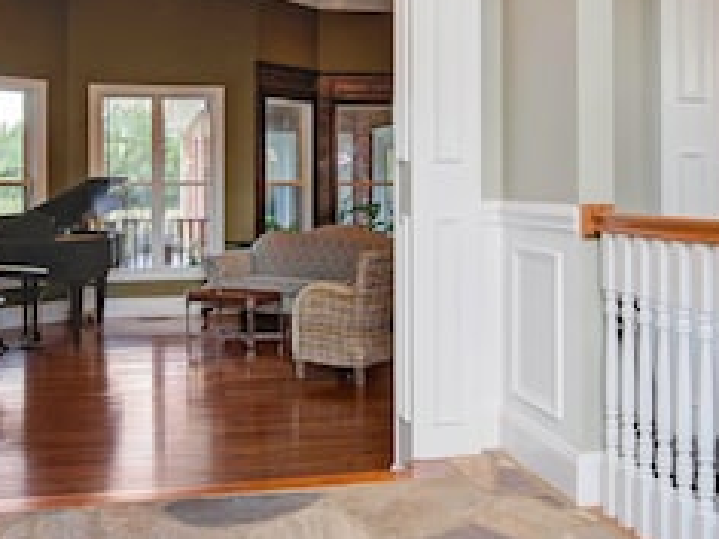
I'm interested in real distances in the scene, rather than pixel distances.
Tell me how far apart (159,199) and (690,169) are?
5.98 metres

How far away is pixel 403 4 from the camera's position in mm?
3493

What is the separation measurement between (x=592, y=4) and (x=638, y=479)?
154 centimetres

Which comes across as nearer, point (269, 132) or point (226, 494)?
point (226, 494)

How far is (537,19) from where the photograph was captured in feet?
10.8

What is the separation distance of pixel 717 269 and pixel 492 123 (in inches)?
54.6

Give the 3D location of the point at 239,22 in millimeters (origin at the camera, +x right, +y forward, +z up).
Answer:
(-1153, 8632, 2398)

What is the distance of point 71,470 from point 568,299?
219 centimetres

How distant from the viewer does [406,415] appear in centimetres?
364

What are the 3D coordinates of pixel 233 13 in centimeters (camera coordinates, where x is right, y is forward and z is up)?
(-121, 861, 248)

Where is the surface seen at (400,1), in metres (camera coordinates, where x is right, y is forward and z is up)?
(0.17, 3.52, 1.07)

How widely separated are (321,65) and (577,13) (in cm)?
654

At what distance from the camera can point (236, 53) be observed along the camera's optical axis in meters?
8.64

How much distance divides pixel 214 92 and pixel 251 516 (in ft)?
20.2

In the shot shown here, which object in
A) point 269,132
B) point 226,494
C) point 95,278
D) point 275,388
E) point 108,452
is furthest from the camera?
point 269,132

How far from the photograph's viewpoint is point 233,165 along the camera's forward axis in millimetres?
8779

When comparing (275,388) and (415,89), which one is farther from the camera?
(275,388)

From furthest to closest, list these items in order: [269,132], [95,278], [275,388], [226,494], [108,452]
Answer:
[269,132]
[95,278]
[275,388]
[108,452]
[226,494]

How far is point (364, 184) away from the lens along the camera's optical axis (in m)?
9.48

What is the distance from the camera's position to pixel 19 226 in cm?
704

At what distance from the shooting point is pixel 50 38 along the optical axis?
8109 mm

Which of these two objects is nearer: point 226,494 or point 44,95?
point 226,494

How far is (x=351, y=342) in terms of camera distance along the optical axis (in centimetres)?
555
